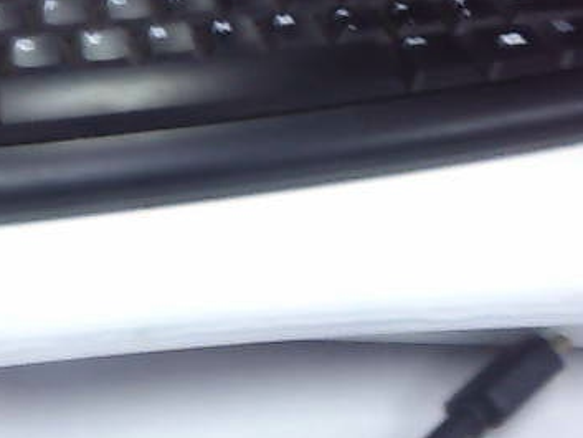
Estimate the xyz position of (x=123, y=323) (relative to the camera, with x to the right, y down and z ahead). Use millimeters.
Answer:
(-39, 24, 170)

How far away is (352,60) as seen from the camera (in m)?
0.209

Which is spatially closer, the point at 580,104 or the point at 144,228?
the point at 144,228

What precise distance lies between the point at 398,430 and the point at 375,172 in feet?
0.230

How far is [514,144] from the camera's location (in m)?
0.213

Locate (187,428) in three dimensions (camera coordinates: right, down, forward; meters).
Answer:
(-0.028, 0.057, 0.202)

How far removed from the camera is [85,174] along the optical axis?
180 mm

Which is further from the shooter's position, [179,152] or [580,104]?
[580,104]

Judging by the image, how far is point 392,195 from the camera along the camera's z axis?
7.97 inches

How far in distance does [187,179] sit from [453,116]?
0.074 m

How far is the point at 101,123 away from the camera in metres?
0.186

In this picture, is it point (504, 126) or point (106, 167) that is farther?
point (504, 126)

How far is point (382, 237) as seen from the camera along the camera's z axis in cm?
19.1

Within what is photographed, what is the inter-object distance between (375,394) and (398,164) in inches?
2.56

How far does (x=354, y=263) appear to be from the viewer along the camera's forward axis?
7.26 inches

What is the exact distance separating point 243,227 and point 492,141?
0.241ft

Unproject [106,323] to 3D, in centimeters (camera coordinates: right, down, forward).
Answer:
(-4.2, 2.4, 16.9)

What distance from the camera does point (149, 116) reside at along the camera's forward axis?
18.9 centimetres

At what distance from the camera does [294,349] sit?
0.223 m

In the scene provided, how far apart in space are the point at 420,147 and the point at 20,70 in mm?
108

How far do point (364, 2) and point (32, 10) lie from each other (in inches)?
3.82
